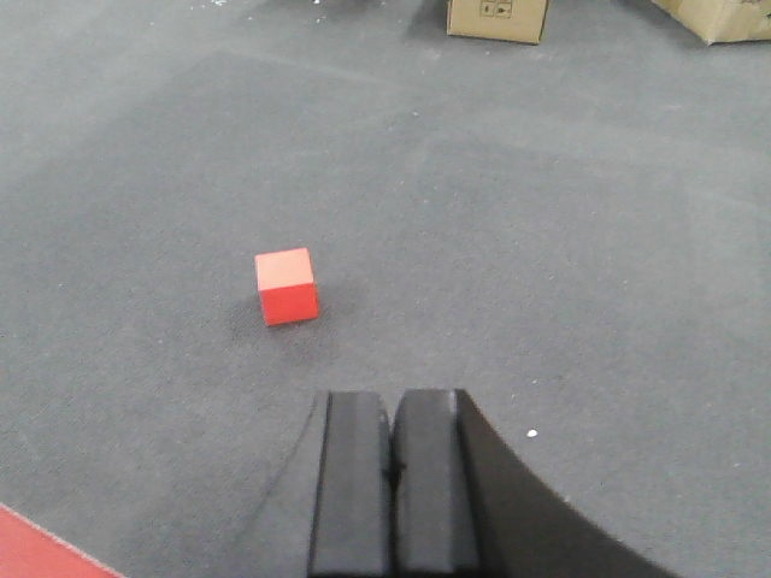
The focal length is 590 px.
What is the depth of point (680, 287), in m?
0.43
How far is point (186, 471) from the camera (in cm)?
32.7
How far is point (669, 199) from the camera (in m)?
0.50
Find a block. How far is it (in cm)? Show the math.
Location: (287, 287)
Endpoints: (281, 250), (292, 321)
Span in pixels = sqrt((292 - 281)^2 + (321 - 250)^2) = 72 px
Physical span: about 4.9 cm
Distance = focal length * physical span / span in pixels = 590 * 4.9 / 72 = 40.2 cm
